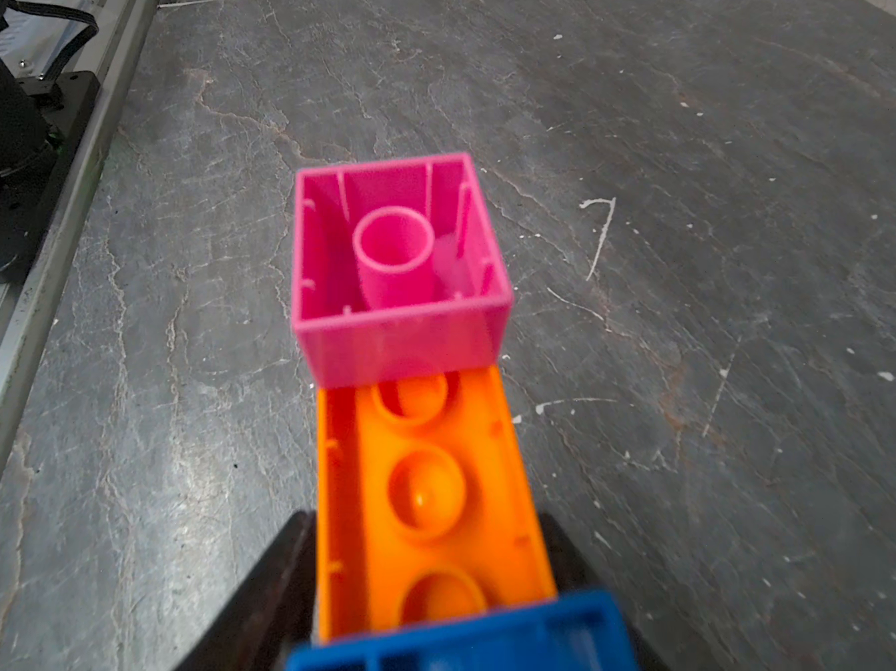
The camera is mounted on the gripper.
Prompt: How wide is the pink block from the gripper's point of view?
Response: ~1.3 inches

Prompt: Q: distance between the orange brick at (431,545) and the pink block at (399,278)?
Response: ~1.5 inches

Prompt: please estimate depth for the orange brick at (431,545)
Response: ~2.7 inches

